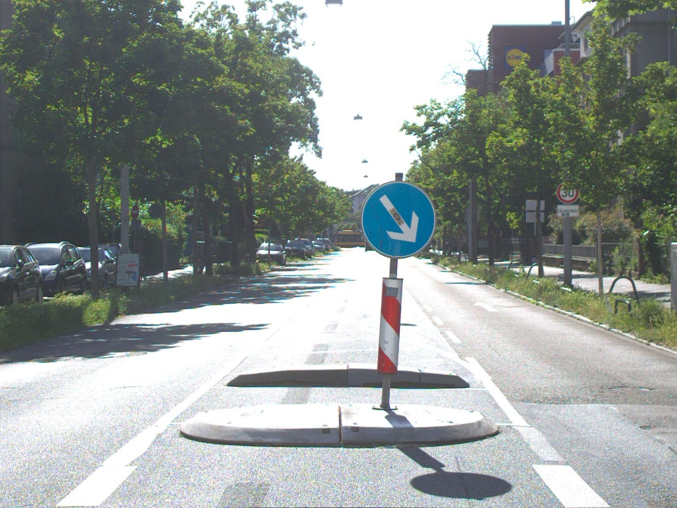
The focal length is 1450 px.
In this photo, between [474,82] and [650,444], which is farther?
[474,82]

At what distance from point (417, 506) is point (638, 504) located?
4.16 feet

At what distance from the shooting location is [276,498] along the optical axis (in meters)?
8.59

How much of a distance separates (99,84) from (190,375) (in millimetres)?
15976

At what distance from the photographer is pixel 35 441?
11136 millimetres

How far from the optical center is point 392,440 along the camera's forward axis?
35.1 feet

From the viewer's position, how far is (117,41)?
30646 millimetres

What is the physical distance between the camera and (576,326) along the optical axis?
27338mm

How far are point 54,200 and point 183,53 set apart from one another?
113ft

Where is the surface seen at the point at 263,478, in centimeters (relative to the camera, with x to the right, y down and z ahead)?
(-48, 143, 929)

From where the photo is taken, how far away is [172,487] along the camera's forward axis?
354 inches

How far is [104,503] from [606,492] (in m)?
2.98

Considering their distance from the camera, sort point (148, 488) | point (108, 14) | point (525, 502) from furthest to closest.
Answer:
point (108, 14) → point (148, 488) → point (525, 502)

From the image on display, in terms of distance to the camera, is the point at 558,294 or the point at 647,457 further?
the point at 558,294

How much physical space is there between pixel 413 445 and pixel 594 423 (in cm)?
252

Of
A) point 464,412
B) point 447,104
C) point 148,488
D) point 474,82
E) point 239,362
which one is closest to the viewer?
point 148,488

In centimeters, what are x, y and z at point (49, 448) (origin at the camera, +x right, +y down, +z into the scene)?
(-215, 143, 1076)

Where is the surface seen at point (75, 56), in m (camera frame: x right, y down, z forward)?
(-5.58, -4.14, 30.65)

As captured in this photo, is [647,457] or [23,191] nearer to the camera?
[647,457]

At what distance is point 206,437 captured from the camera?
11.0m

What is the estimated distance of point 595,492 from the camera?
8665 millimetres

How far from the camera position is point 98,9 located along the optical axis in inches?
1211

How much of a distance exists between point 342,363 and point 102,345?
5.95 metres
